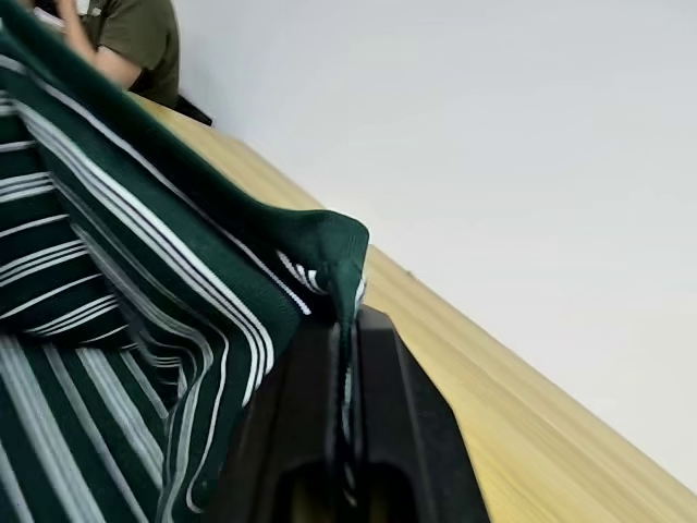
Could you check which is nearer to the camera, the point at (x=45, y=35) or the point at (x=13, y=291)?
point at (x=45, y=35)

what is distance of the point at (x=151, y=386) to the camera
(Unit: millimeters)
196

whats closer to the camera the point at (x=32, y=343) or the point at (x=123, y=20)
point at (x=32, y=343)

Give me the range from the camera to the point at (x=197, y=260). (Unit: millimeters)
104

Has the point at (x=233, y=187) got more than 180mm of space between it and the camera? (yes/no)
no

